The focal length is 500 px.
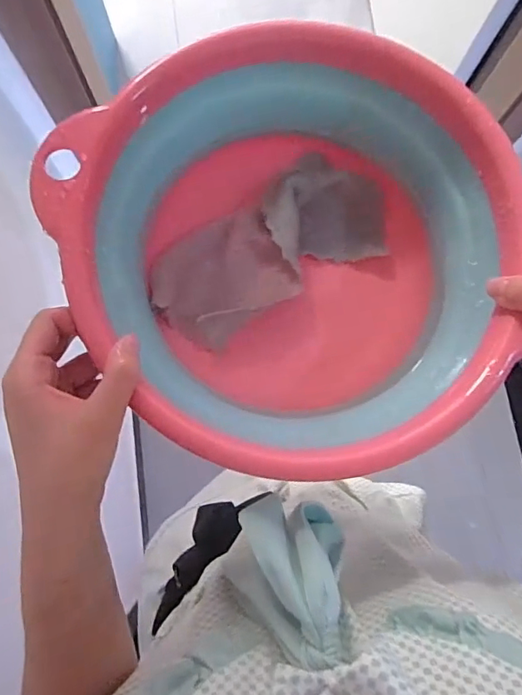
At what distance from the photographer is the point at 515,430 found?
0.520 meters

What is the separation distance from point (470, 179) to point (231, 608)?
11.82 inches

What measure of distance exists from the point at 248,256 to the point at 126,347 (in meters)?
0.124

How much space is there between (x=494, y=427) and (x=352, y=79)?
15.11 inches

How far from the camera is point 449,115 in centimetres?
30.9

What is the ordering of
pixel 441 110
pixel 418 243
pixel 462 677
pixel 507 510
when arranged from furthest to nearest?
pixel 507 510, pixel 418 243, pixel 441 110, pixel 462 677

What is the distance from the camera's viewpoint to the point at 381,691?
196 millimetres

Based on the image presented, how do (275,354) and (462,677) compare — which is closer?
(462,677)

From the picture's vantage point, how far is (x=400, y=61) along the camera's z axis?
30.6 centimetres

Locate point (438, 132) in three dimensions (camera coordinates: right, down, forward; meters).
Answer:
(0.115, -0.139, 0.320)

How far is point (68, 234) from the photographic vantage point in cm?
26.9

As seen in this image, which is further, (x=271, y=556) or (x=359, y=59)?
(x=359, y=59)

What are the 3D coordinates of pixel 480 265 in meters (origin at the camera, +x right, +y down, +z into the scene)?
(0.138, -0.052, 0.316)

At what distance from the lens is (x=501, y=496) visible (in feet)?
1.743

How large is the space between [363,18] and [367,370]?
73.48 inches

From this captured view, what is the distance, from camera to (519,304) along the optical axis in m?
0.277

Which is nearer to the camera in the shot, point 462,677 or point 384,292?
point 462,677

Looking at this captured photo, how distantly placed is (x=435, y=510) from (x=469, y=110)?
43.2 centimetres

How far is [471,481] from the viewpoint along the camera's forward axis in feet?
1.815

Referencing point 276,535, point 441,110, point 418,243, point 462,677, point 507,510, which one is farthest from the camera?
point 507,510

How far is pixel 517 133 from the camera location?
1080mm

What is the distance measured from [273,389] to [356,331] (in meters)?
0.072

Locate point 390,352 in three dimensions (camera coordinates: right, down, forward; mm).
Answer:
(89, 3, 347)
